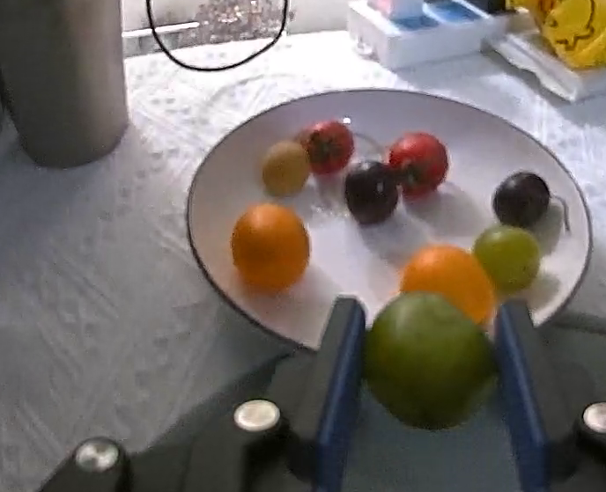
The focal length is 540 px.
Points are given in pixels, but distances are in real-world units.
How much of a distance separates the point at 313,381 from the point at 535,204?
0.175 m

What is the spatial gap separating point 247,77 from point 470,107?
15.9cm

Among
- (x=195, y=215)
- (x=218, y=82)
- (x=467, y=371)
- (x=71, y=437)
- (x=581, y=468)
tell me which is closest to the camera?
(x=581, y=468)

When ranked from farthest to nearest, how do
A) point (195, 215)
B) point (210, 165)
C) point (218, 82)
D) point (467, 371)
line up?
1. point (218, 82)
2. point (210, 165)
3. point (195, 215)
4. point (467, 371)

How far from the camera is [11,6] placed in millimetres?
216

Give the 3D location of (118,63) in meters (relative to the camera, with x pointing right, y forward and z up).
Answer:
(-0.109, 0.283, 0.098)

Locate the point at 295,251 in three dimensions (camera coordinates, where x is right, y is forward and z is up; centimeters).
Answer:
(-0.3, 21.4, -0.2)

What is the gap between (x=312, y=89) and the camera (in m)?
0.346

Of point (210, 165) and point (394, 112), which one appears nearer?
point (210, 165)

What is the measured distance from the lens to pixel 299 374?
0.100 meters

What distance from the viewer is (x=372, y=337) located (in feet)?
0.391

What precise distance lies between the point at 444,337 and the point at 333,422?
37 millimetres

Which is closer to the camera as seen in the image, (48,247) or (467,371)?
(467,371)

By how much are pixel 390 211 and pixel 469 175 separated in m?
0.060

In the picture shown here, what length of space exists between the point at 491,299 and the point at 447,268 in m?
0.022

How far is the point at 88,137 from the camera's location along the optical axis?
285mm

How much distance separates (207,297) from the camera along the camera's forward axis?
0.233m

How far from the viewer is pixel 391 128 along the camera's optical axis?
0.946ft

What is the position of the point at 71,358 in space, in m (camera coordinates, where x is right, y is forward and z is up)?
(-0.098, 0.209, -0.048)

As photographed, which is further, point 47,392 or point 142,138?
point 142,138

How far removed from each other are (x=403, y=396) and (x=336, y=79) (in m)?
0.283

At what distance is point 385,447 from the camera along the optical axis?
0.600 ft

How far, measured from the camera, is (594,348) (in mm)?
203
